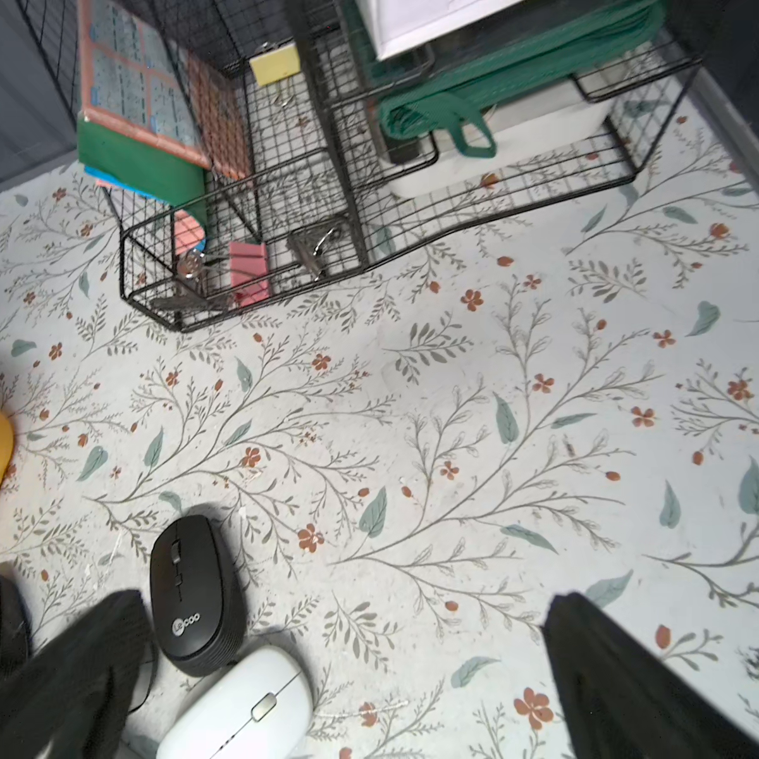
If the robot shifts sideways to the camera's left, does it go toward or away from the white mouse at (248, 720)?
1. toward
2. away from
1.
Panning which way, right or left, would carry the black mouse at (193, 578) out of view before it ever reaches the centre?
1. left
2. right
2.
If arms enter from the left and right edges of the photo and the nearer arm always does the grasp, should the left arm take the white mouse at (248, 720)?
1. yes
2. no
1.
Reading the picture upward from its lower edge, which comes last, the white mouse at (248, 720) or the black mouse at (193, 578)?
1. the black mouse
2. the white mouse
1.
